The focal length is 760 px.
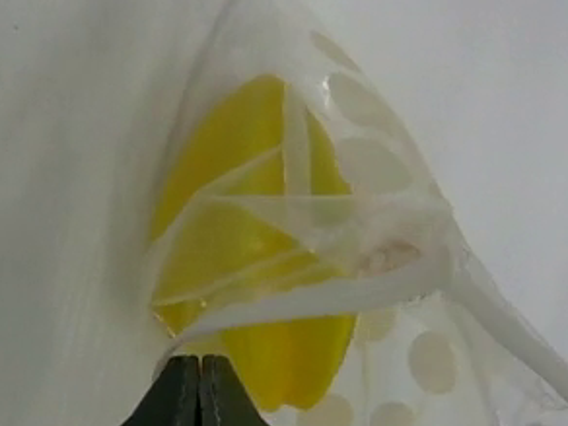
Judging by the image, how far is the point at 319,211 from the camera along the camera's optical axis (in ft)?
0.739

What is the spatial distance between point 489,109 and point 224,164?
0.196m

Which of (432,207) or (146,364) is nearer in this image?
(146,364)

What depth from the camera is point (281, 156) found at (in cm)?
22.5

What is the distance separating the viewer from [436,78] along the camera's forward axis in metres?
0.338

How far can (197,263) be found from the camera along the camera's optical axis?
22.1 centimetres

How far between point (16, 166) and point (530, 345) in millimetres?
329

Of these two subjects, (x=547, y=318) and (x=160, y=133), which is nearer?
(x=160, y=133)

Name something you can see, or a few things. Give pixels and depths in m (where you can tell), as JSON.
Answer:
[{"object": "food", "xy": [244, 181], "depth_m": 0.220}, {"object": "bag", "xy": [399, 378]}]

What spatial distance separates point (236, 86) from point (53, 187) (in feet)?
0.243

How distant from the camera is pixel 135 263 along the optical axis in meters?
0.223

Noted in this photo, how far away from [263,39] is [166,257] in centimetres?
8.0

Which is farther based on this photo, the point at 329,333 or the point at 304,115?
the point at 304,115

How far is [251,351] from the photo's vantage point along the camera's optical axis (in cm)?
20.4

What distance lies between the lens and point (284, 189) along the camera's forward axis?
0.222 metres

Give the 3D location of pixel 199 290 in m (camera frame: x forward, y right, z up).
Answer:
(0.219, -0.025, -0.023)

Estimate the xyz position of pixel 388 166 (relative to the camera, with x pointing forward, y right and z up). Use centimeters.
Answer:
(31.7, 4.1, 1.8)

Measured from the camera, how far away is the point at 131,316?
0.225 metres
